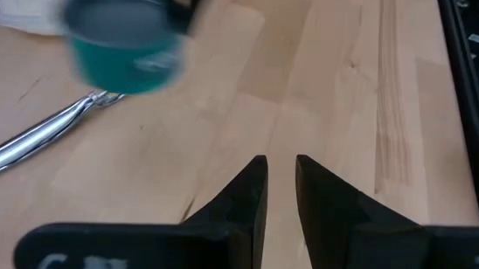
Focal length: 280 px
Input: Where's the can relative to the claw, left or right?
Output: Left.
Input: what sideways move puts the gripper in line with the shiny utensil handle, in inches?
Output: Left 6.7 in.
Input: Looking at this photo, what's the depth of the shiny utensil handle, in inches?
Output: 8.2 in.
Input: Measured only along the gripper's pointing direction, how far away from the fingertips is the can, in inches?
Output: 2.1 in.
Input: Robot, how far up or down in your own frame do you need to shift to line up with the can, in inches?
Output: Up 1.7 in.
